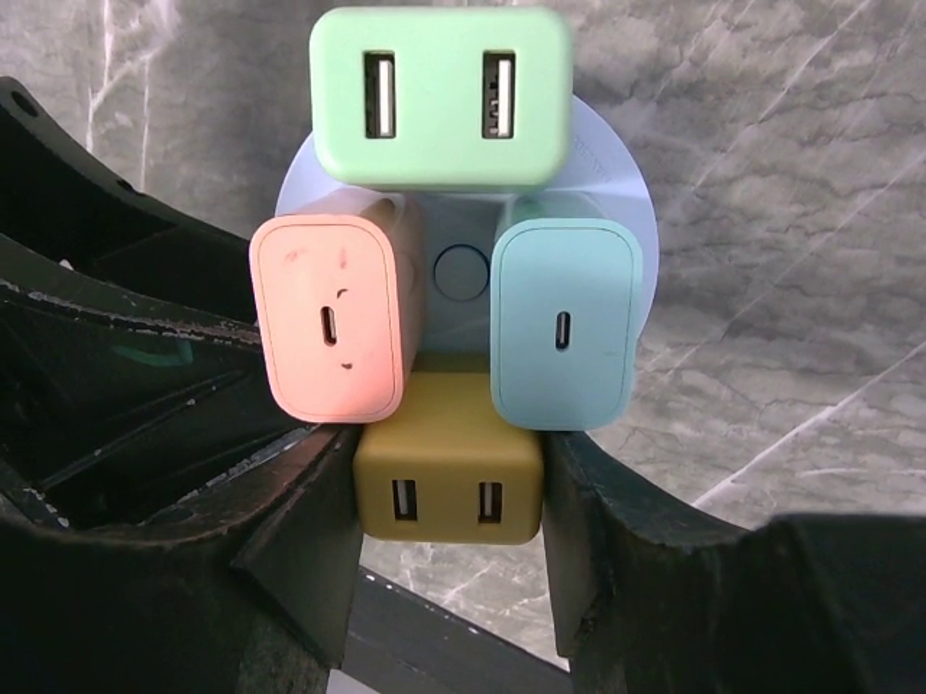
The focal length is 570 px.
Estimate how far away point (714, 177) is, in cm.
15.2
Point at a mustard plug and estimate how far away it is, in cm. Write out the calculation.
Pixel: (449, 456)
Edge pixels: (359, 448), (542, 453)
Size in pixels = √((542 - 359)² + (453 - 448)²) = 183 px
Real size ≈ 3.7 cm
Distance from the camera = focal length × real size / size in pixels = 570 × 3.7 / 183 = 11.5 cm
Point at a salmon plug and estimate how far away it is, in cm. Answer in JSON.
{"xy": [332, 326], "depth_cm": 11.2}
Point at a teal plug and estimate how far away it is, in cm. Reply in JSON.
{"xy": [566, 326], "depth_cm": 10.7}
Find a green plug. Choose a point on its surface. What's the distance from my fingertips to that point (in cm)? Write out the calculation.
Where the fingertips would meet: at (453, 414), depth ≈ 14.9 cm
Green plug: at (440, 94), depth ≈ 8.7 cm
Ahead = object depth - fingertip depth = 8.7 - 14.9 = -6.2 cm
Right of the fingertips ≈ 0.0 cm
Down from the fingertips ≈ -5.7 cm
Straight-line distance = √(ahead² + right² + down²) = √((-6.2)² + 0.0² + (-5.7)²) = 8.4 cm
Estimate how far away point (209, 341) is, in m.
0.13
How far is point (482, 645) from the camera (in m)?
0.31
